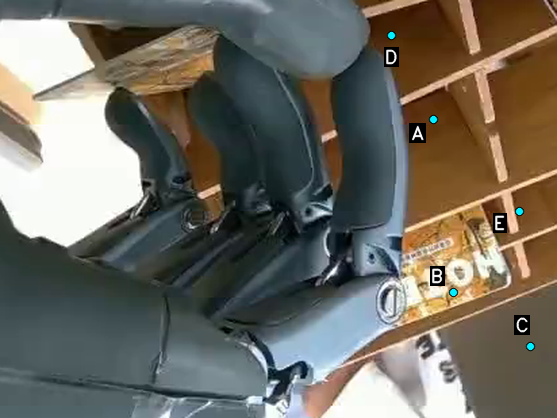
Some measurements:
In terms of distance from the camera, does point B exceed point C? nope
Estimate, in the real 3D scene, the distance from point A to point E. It comes to 4.8 cm.
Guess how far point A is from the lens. I'd say 22.1 cm.
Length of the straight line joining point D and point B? Around 9.6 cm.
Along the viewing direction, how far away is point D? 18.7 cm.
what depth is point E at Looks like 21.3 cm.
